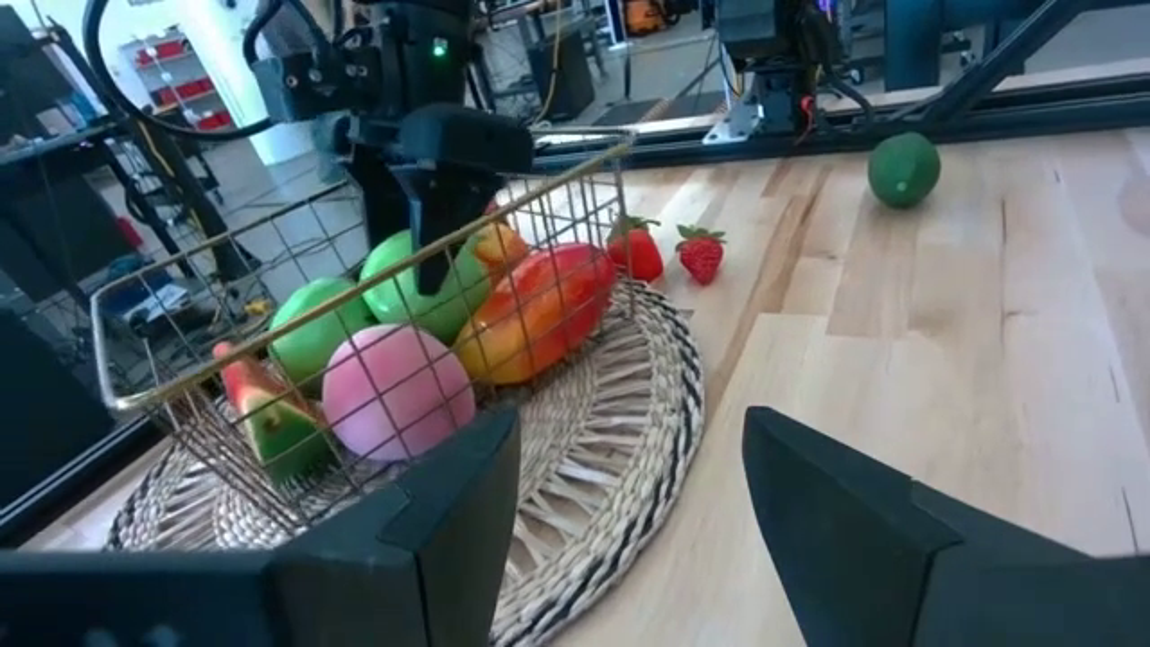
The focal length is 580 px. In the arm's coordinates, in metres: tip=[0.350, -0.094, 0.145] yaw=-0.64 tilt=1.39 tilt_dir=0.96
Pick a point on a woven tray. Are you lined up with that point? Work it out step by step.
Woven tray: pixel (593, 468)
Spot straight below the gripper: below the picture
Gap right in the picture ≈ -0.027 m
Gap up in the picture ≈ 0.131 m
Picture right, in the arm's axes = (cos(yaw), sin(yaw)) = (cos(-0.64), sin(-0.64)) = (0.802, -0.597)
Picture up, in the arm's axes = (-sin(yaw), cos(yaw)) = (0.597, 0.802)
Move = gap right × picture right + gap up × picture up = -0.027 × (0.802, -0.597) + 0.131 × (0.597, 0.802) = (0.057, 0.121) m
New position = tip + move = (0.350, -0.094) + (0.057, 0.121) = (0.407, 0.027) m
Length of the move = √(0.057² + 0.121²) = 0.134 m
Lined up (within 0.02 m)? 0.134 ≥ 0.02, so no
